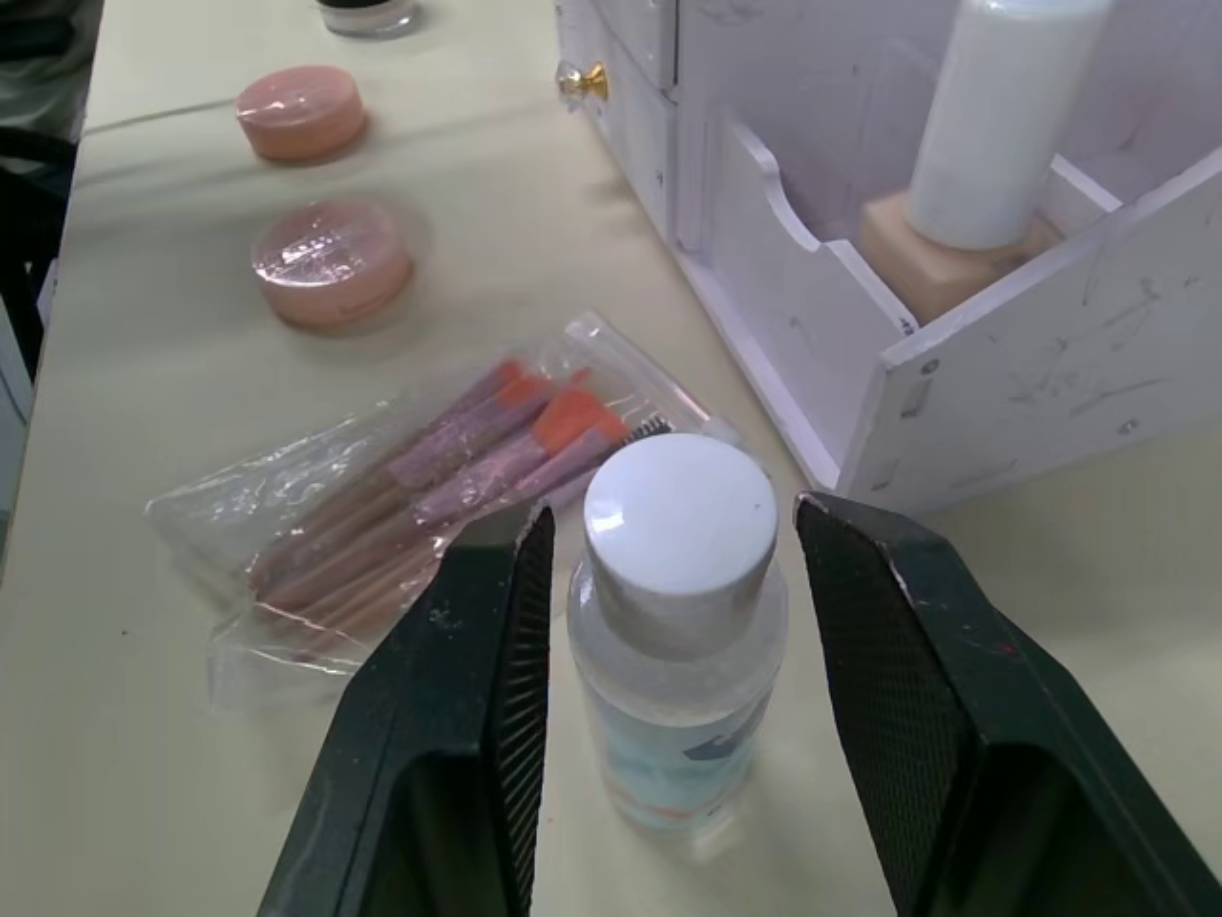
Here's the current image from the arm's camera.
Placing cropped thumbnails of the round pink makeup sponge and the gold knob side by side in their original left-to-right order, which would be at the left end, the gold knob or the round pink makeup sponge?
A. the round pink makeup sponge B. the gold knob
Answer: A.
If the goal is to get the round pink makeup sponge farther from the photo's vertical midline, should I tap its left or right side?
A. right B. left
Answer: A.
If you swept your eyes up from the bottom edge of the picture, which of the round pink makeup sponge or the gold knob would you come to first?
A. the gold knob B. the round pink makeup sponge
Answer: B.
